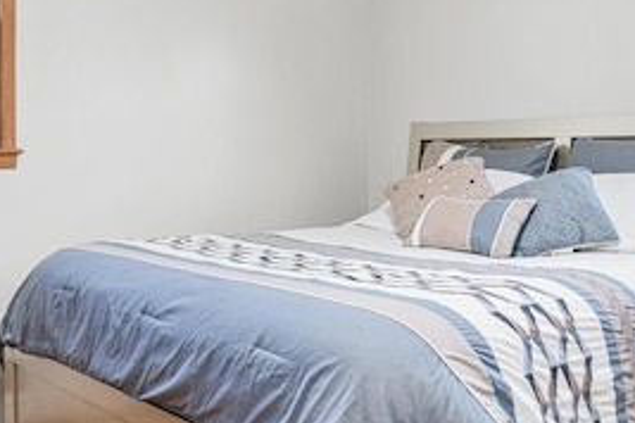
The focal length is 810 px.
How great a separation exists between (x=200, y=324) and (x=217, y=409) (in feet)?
0.66

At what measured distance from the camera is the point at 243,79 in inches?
149

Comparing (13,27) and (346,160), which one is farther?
(346,160)

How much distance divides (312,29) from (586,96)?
133 centimetres

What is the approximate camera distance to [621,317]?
216cm

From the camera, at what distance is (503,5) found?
3883 millimetres

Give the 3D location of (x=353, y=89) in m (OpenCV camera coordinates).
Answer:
(0.18, -0.66, 4.34)

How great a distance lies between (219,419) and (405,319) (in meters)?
0.46

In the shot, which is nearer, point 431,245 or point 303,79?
point 431,245

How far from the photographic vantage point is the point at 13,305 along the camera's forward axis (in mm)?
2563

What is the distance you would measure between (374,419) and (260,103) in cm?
254

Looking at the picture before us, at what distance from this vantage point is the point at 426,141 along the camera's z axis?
4.00m

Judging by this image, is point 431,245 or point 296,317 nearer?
point 296,317

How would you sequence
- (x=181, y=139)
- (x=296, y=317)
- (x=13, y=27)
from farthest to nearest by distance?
(x=181, y=139) > (x=13, y=27) > (x=296, y=317)

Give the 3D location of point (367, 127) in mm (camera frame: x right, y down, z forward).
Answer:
(257, -465, 4442)

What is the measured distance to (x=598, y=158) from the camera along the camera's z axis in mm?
3323

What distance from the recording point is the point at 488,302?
1.90 meters

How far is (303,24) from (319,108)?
1.42 feet

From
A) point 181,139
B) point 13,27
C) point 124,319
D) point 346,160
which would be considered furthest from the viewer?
point 346,160

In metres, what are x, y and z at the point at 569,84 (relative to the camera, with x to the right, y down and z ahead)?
(1.09, -0.57, 3.69)

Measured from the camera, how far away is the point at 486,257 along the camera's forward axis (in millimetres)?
2744

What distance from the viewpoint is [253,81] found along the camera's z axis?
12.6 feet

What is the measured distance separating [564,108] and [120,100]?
1941mm
